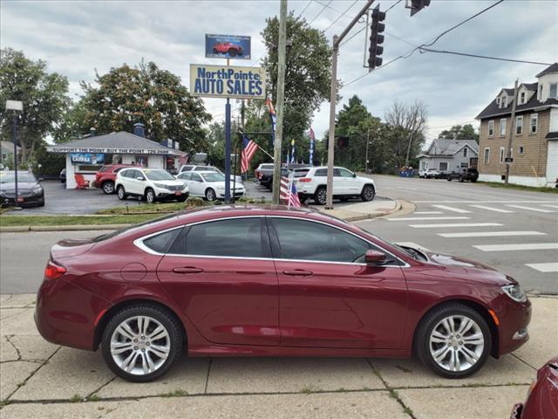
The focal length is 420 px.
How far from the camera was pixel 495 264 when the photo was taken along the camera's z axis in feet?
25.7

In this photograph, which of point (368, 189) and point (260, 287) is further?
point (368, 189)

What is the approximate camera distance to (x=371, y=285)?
141 inches

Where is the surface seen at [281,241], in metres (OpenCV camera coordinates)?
(0.02, 0.28, 3.74)

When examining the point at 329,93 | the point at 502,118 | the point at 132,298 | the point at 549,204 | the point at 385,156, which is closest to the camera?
the point at 132,298

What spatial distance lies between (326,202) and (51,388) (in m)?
14.2

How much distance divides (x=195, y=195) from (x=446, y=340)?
18624 millimetres

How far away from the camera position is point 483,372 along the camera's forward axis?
3816 mm

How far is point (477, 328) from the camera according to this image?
3.65 meters

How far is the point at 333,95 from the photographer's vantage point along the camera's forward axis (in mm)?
16312

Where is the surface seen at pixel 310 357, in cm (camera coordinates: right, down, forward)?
(29, 135, 388)

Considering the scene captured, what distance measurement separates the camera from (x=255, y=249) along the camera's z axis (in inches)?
146

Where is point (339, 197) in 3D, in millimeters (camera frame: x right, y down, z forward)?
(2939, -571, 20547)

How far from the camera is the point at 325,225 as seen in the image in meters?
3.84

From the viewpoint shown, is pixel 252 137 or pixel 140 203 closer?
pixel 140 203

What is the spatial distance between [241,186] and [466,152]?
63.9 meters

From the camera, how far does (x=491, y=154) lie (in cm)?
4522

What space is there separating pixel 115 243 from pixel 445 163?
7638cm

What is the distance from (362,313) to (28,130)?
70497 millimetres

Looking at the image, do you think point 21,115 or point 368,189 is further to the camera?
point 21,115

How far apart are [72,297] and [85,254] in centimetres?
38

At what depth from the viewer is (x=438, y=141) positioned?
76.3m

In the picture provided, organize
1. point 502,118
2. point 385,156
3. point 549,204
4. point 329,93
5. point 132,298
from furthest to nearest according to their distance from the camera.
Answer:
point 385,156 → point 329,93 → point 502,118 → point 549,204 → point 132,298
